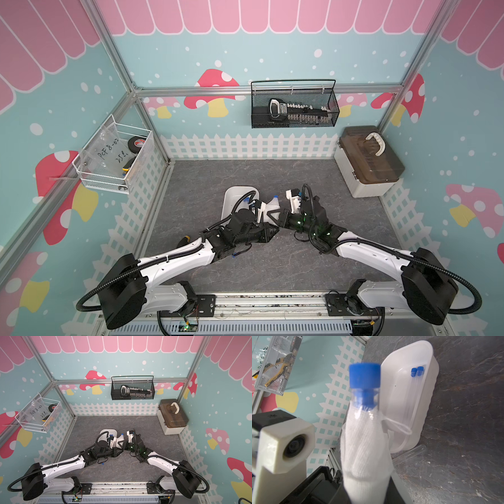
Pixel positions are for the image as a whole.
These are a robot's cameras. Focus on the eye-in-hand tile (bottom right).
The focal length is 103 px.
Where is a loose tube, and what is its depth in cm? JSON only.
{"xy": [410, 453], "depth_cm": 24.8}
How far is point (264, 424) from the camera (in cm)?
7.8
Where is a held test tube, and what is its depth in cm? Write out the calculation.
Location: (365, 394)
Endpoints: (349, 386), (379, 386)
Apparent size = 379 - 349 = 30 px
True size ≈ 1.6 cm
Depth = focal length × true size / apparent size = 103 × 1.6 / 30 = 5.5 cm
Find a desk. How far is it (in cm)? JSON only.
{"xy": [468, 431], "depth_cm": 17.8}
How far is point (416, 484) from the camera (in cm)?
22.1
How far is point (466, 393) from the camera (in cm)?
19.3
